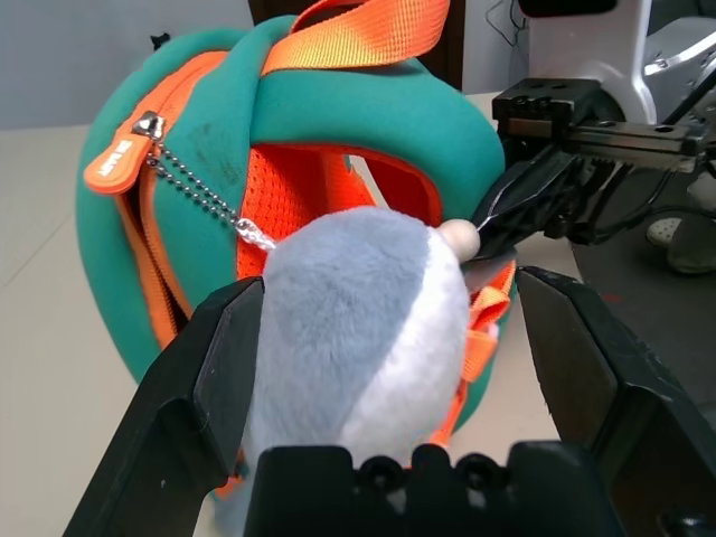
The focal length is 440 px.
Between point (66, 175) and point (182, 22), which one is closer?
point (66, 175)

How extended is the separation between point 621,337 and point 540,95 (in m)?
0.145

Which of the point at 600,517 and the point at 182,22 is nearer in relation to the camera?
the point at 600,517

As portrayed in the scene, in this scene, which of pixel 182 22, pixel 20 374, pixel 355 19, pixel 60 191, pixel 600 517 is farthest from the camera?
pixel 182 22

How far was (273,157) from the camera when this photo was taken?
0.504 ft

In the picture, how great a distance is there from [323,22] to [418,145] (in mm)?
61

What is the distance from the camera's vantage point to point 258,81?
6.13 inches

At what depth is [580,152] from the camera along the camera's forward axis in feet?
0.627

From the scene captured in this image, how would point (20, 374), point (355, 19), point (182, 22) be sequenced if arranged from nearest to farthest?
1. point (355, 19)
2. point (20, 374)
3. point (182, 22)

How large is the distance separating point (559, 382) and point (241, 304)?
2.96 inches

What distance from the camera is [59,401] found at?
352mm

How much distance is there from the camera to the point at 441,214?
0.531 ft

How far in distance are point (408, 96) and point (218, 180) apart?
6.9 cm

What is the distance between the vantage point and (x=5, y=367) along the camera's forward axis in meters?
0.381

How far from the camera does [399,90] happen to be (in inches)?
5.80

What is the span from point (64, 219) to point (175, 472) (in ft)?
1.915

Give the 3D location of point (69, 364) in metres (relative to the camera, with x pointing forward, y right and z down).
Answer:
(0.379, -0.250, 0.080)

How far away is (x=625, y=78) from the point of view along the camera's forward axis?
20.3 cm

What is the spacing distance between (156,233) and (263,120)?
5.2cm

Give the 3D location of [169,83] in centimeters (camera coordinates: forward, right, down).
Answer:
(17.0, -7.3, -7.3)

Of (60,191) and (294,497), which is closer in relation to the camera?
(294,497)

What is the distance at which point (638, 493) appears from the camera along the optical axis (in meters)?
0.077

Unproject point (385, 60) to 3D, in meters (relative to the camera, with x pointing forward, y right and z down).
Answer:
(0.149, 0.009, -0.071)
